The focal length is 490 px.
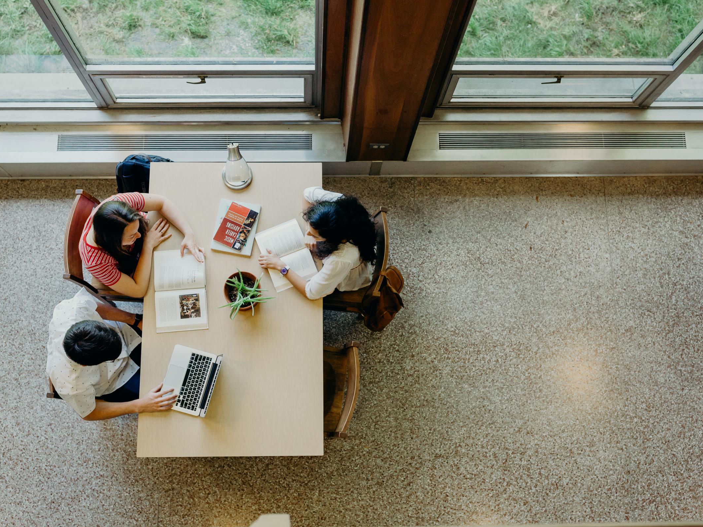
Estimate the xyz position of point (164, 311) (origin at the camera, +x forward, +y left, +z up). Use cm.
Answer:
(209, 79, -20)

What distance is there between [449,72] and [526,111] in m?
0.68

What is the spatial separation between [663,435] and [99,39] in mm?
3820

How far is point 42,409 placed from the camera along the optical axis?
2.70m

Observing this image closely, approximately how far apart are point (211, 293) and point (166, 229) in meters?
0.36

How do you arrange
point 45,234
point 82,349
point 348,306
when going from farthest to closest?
point 45,234, point 348,306, point 82,349

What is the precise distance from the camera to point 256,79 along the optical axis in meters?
2.91

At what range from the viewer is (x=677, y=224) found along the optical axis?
3149mm

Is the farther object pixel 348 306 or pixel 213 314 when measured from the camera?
pixel 348 306

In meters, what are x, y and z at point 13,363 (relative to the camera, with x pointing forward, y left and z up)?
(2.76, 1.88, -0.56)

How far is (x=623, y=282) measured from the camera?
3.05m

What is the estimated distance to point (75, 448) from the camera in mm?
2659

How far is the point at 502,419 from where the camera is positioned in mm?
2789

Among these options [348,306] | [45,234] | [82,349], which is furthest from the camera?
[45,234]

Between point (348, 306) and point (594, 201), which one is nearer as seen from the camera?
point (348, 306)

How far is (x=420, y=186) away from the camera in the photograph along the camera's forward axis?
3146 mm

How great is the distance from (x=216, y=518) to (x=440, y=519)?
1.19 metres

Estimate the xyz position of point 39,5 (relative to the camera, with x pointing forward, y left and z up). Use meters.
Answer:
(2.37, 1.49, 1.23)

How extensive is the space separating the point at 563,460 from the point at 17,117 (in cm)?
377

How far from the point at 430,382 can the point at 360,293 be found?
0.77m

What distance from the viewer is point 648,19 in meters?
2.69

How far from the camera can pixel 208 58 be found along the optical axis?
2758mm

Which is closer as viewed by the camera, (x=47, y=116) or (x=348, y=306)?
(x=348, y=306)
